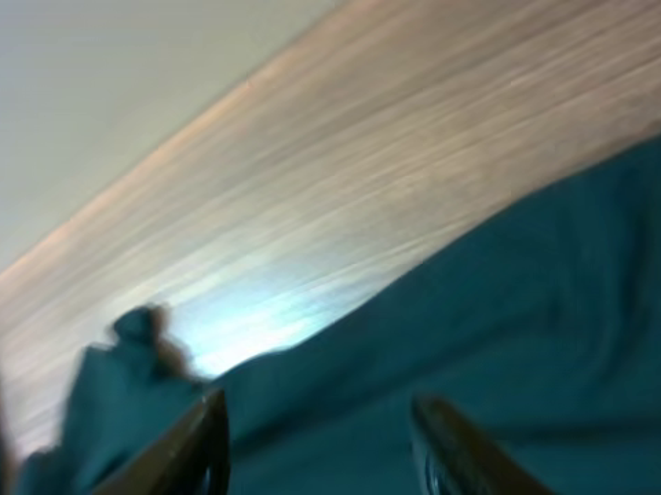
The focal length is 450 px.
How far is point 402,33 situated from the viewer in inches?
12.48

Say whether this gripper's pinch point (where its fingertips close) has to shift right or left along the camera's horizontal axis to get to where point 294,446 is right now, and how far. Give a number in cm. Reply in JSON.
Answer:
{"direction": "left", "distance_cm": 2.4}

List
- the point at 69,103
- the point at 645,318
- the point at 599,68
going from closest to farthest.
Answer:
1. the point at 645,318
2. the point at 599,68
3. the point at 69,103

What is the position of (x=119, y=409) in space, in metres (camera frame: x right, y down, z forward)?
(-0.177, 0.135, 0.371)

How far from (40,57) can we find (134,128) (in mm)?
105

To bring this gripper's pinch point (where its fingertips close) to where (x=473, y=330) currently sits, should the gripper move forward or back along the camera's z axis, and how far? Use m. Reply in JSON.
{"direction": "forward", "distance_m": 0.152}

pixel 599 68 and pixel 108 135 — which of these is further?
pixel 108 135

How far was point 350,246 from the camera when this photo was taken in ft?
1.003

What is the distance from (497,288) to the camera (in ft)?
0.800

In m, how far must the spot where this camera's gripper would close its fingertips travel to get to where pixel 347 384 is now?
0.193

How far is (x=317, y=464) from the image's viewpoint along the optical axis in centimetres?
28.4

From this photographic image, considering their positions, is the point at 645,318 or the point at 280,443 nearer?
the point at 645,318

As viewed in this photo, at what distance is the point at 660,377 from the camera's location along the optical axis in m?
0.198

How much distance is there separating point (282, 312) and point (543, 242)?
7.10 inches

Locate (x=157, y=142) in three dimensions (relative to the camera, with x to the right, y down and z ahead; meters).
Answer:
(-0.178, -0.109, 0.460)

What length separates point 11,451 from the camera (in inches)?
20.01

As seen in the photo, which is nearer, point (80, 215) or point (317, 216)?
point (317, 216)

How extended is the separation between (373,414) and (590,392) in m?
0.118

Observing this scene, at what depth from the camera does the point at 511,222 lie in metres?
0.247

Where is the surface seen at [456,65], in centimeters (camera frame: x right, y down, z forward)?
(8.2, -11.8, 28.8)

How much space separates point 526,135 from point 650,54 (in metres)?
0.069

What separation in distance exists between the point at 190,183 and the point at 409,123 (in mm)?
222

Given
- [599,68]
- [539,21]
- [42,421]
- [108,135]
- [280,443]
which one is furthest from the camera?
[42,421]

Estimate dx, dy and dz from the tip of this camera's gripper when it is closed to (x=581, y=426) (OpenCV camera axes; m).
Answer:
(0.120, 0.051, 0.116)

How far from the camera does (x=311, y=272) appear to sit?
12.59 inches

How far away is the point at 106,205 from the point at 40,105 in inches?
5.55

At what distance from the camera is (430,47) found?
0.302m
